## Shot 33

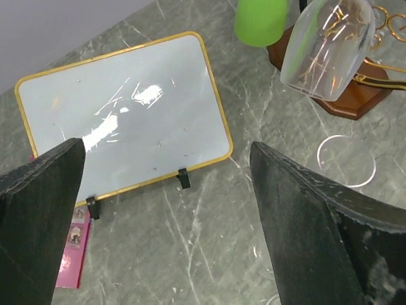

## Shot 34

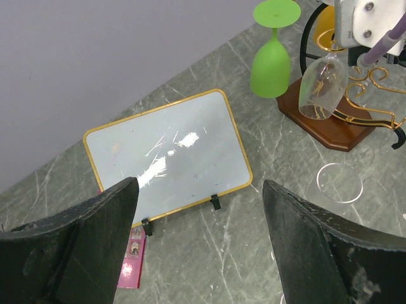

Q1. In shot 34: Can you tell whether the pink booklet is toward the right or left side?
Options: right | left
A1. left

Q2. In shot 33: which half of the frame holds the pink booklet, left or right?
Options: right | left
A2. left

